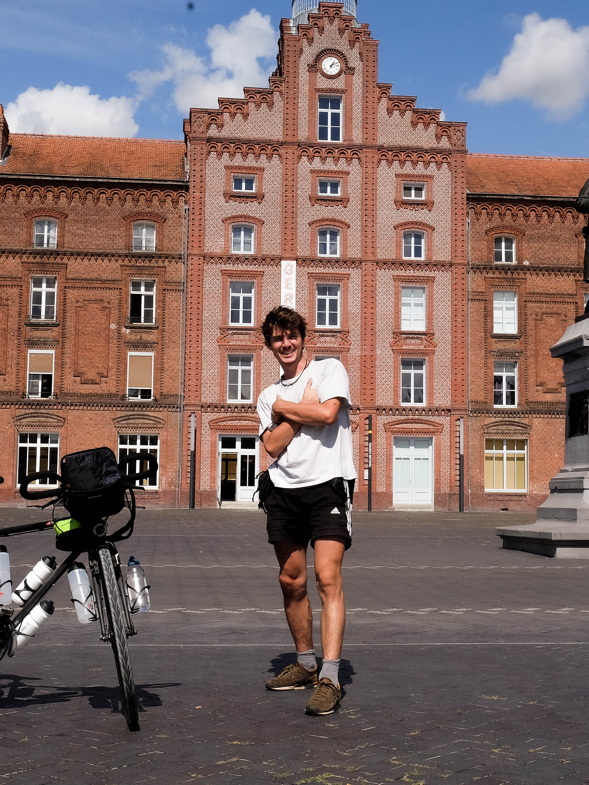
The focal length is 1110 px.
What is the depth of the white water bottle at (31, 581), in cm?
560.9
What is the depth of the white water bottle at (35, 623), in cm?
560.9
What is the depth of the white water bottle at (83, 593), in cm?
540.6
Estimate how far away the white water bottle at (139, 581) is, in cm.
550.8
